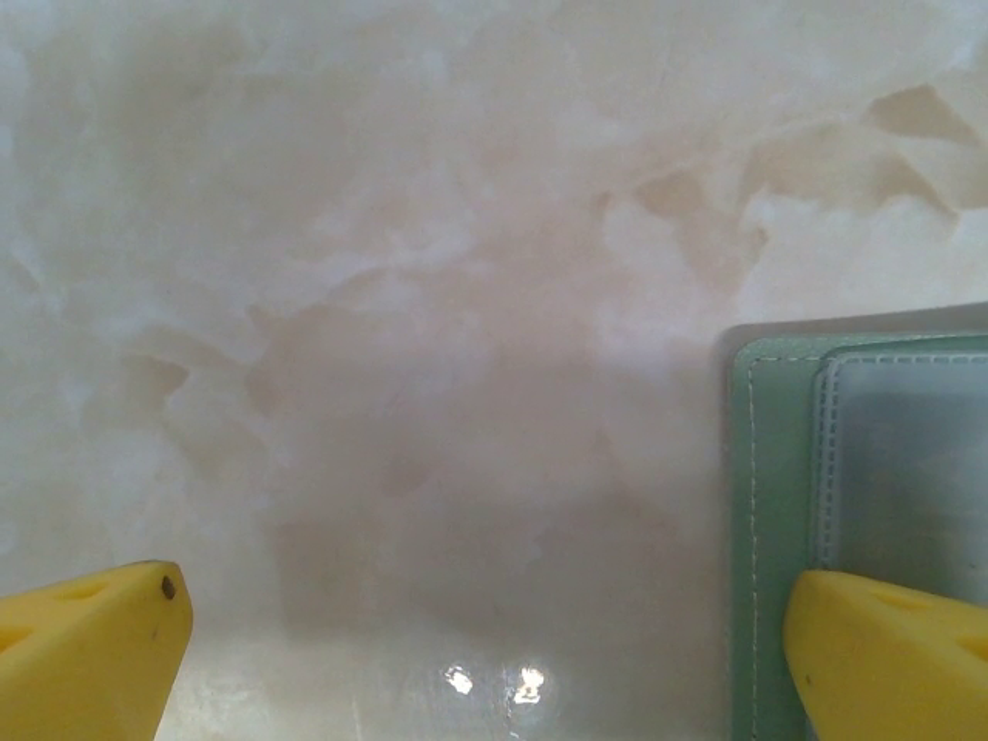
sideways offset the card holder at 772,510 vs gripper Right: 1.8 in
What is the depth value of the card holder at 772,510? About 3.7 in
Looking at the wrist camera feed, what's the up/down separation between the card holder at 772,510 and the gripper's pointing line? Up: 0.4 in
